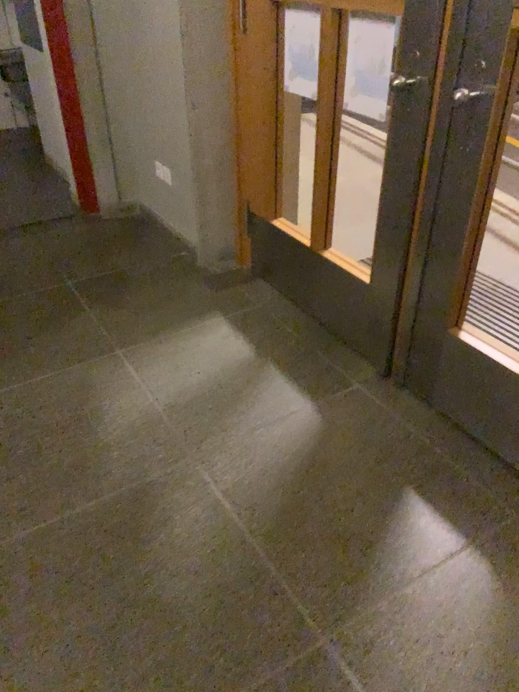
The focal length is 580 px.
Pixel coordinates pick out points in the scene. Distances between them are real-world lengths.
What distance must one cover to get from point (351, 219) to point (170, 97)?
1.39 m

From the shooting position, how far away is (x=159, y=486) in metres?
1.75

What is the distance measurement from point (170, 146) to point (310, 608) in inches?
87.6

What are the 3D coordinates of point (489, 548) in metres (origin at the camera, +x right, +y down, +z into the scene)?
(0.62, 0.56, 1.54)

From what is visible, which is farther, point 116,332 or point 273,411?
point 116,332

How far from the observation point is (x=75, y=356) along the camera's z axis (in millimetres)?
2305

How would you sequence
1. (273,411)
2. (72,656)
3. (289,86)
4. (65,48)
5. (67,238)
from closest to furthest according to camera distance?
(72,656), (273,411), (289,86), (65,48), (67,238)

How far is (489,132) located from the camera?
1485 millimetres

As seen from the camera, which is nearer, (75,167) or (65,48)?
(65,48)

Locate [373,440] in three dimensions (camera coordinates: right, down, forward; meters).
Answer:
(0.38, 0.34, 1.90)

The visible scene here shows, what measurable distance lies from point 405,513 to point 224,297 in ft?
4.53

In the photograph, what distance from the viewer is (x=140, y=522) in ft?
5.38

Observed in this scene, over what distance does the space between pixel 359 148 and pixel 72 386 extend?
2904 mm

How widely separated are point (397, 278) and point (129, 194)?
2134 millimetres

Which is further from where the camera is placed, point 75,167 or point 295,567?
point 75,167

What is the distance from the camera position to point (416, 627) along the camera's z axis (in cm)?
137

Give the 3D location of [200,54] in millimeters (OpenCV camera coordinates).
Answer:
(-246, -1198, 2432)

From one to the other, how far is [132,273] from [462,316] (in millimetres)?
1673

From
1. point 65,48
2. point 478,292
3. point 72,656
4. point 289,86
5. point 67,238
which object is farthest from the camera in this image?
point 67,238

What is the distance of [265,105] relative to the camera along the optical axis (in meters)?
2.32

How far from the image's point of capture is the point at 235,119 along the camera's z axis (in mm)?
2506

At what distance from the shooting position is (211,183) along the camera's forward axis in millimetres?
2752

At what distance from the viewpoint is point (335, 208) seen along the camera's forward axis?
3693 mm
